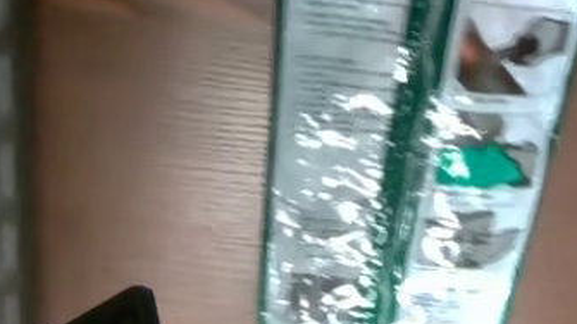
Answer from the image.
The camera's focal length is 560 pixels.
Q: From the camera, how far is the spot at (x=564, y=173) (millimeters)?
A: 268
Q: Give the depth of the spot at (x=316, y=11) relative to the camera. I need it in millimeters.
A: 230
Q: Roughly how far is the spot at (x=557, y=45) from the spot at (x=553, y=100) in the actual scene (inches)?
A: 1.1
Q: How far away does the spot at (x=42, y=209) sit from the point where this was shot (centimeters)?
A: 30.0
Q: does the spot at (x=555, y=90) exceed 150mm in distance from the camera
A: yep
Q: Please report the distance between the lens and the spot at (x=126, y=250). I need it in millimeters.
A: 308
